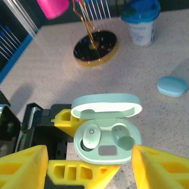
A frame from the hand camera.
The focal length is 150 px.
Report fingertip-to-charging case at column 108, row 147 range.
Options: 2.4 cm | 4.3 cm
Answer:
4.3 cm
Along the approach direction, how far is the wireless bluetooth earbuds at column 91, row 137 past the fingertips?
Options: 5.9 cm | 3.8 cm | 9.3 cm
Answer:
3.8 cm
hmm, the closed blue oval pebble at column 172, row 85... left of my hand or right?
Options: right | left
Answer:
right
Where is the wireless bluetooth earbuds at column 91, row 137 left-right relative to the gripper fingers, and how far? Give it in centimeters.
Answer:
0.2 cm right
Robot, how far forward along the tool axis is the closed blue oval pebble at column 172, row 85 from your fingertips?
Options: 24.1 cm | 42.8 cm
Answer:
24.1 cm
